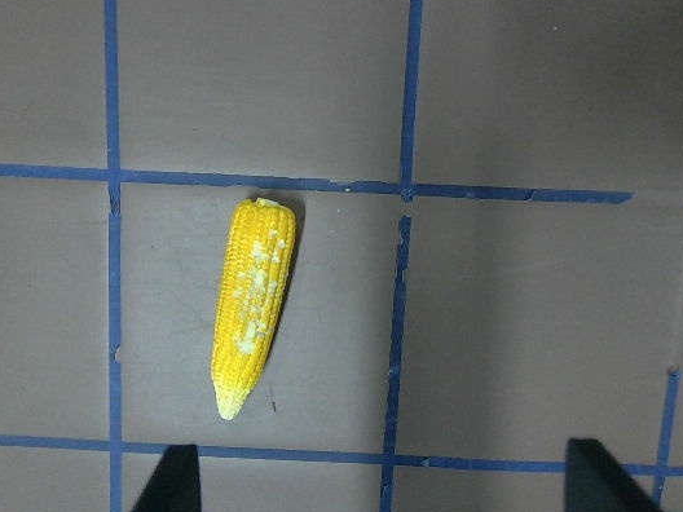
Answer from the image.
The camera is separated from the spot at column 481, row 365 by 516 millimetres.
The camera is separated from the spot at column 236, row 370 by 475 millimetres.
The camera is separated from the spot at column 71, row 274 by 497 millimetres.
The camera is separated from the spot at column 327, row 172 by 484 millimetres.
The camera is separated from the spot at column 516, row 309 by 507 millimetres.
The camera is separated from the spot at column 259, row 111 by 475 millimetres.
